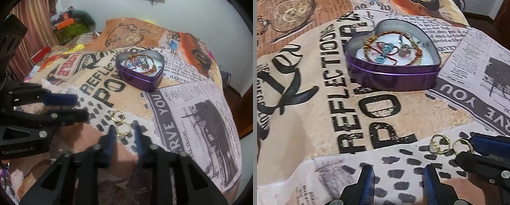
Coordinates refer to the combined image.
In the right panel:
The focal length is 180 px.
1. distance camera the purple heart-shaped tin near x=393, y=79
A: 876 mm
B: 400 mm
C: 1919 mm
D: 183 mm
D
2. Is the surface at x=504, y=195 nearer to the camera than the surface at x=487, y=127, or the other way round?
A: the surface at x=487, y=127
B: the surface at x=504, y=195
B
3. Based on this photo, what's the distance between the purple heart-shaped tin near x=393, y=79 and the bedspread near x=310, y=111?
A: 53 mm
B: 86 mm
B
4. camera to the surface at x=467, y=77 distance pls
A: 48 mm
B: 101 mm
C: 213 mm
C
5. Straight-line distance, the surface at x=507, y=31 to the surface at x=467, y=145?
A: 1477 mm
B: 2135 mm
B
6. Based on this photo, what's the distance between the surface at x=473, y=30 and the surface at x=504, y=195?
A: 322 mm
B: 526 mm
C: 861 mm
A
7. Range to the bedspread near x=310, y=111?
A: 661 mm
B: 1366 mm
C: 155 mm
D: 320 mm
C
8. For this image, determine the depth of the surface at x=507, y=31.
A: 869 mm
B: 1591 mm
B
